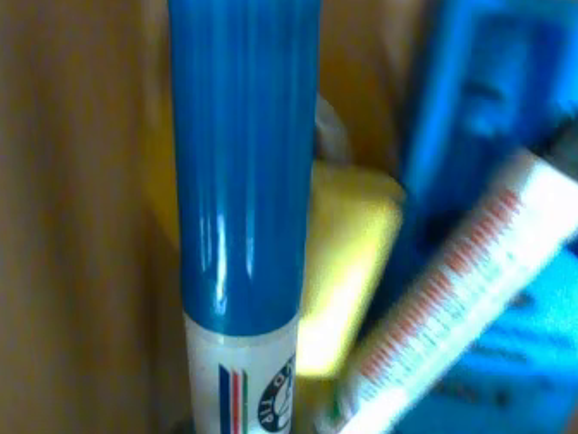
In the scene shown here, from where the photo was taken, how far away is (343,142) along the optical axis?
13.5 centimetres

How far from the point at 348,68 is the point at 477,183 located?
4.0 cm

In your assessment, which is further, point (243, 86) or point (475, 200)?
point (475, 200)

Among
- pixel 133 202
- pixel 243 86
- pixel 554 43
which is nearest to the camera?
pixel 243 86

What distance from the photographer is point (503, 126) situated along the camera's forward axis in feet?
0.41

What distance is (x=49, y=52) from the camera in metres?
0.13

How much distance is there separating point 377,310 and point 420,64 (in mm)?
59

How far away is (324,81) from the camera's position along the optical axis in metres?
0.14

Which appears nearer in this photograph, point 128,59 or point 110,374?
point 128,59

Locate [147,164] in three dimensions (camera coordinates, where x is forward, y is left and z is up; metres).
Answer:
(0.139, 0.036, 0.013)

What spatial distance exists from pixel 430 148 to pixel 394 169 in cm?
1.6

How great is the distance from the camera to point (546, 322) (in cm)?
12.9

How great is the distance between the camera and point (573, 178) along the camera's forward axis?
0.385 feet

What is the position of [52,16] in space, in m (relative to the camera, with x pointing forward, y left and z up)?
(0.129, 0.056, 0.047)

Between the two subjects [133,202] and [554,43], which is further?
[133,202]

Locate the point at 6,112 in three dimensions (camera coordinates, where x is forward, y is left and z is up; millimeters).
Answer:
(134, 70, 26)

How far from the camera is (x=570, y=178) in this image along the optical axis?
0.385ft

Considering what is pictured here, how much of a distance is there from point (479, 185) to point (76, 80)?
97 millimetres

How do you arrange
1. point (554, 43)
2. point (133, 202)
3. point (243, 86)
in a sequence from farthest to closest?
point (133, 202) → point (554, 43) → point (243, 86)

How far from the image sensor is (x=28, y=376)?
0.15m

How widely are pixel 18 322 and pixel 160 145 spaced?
0.07m

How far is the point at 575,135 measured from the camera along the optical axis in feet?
0.39

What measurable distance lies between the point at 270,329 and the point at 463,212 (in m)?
0.07
